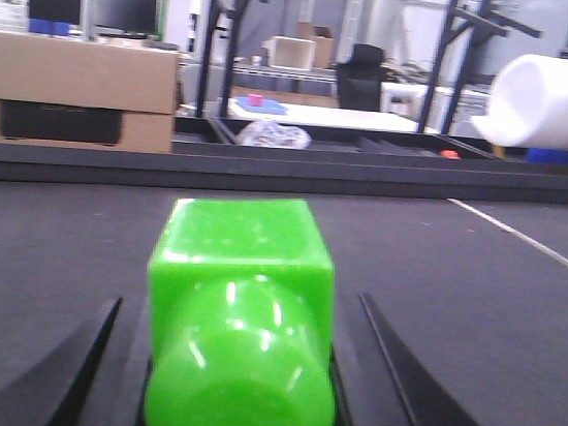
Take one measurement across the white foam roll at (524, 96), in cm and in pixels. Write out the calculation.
True size ~ 30.6 cm
Edges: (521, 146), (527, 54)
Size in the image = sqrt((527 - 521)**2 + (146 - 54)**2) = 92 px
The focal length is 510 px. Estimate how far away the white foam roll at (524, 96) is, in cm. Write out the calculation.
Distance from the camera = focal length * true size / size in the image = 510 * 30.6 / 92 = 169.6 cm
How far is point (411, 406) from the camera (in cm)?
8.2
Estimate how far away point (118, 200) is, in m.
0.991
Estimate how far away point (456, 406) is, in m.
0.089
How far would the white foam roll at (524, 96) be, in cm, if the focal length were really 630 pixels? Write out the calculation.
Distance from the camera = focal length * true size / size in the image = 630 * 30.6 / 92 = 209.5 cm
